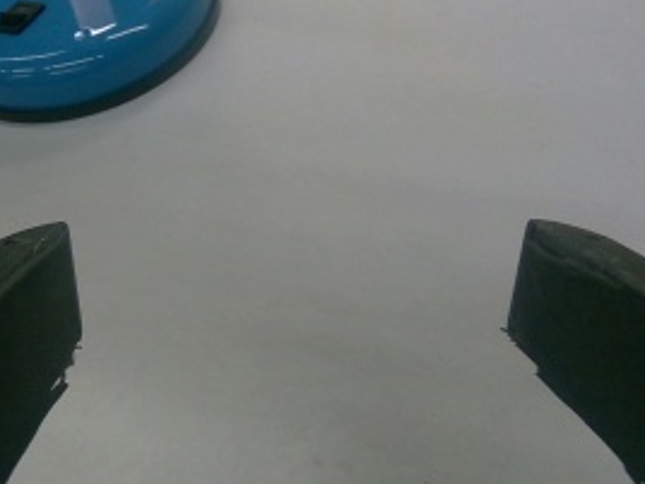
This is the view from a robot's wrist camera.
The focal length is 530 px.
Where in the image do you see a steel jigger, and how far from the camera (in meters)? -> I can't answer that: there isn't a steel jigger in the photo.
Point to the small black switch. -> <15, 15>
